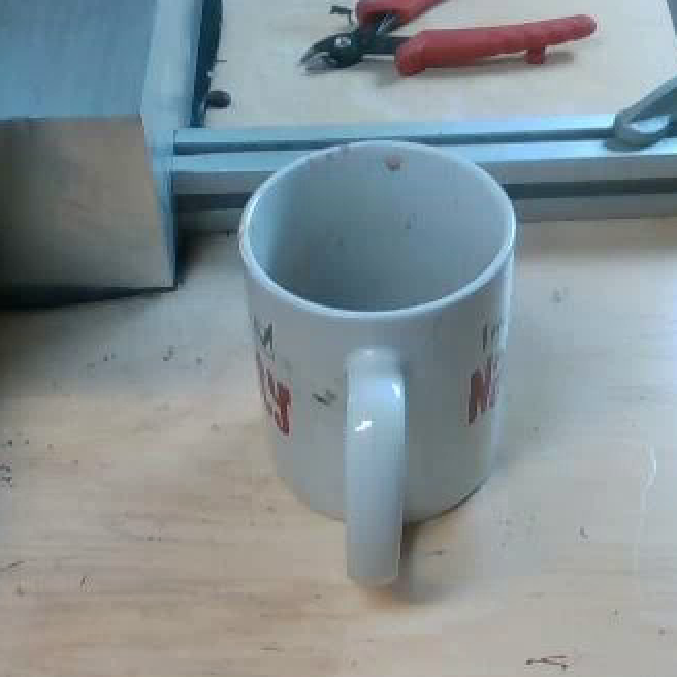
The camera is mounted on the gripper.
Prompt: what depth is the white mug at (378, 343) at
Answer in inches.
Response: 14.1 in.

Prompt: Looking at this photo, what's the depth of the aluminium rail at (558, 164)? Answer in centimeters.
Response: 49.8 cm.

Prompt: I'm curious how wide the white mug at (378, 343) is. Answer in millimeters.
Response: 77 mm.

